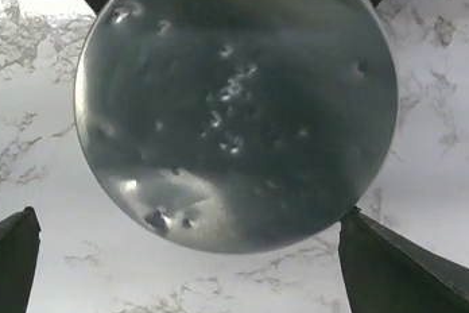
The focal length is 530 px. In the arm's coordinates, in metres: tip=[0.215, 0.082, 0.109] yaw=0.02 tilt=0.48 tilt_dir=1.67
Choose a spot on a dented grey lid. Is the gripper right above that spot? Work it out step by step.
Dented grey lid: pixel (236, 107)
Spot straight below the gripper: (186, 228)
Gap right in the image ≈ 0.014 m
Gap up in the image ≈ 0.036 m
Image right, in the arm's axes = (cos(yaw), sin(yaw)) = (cos(0.02), sin(0.02)) = (1.000, 0.020)
Image up, in the arm's axes = (-sin(yaw), cos(yaw)) = (-0.020, 1.000)
Move = gap right × image right + gap up × image up = 0.014 × (1.000, 0.020) + 0.036 × (-0.020, 1.000) = (0.013, 0.036) m
Goal = tip + move = (0.215, 0.082) + (0.013, 0.036) = (0.228, 0.118) m
Length of the move = √(0.013² + 0.036²) = 0.038 m
Lined up (within 0.02 m)? 0.038 ≥ 0.02, so no
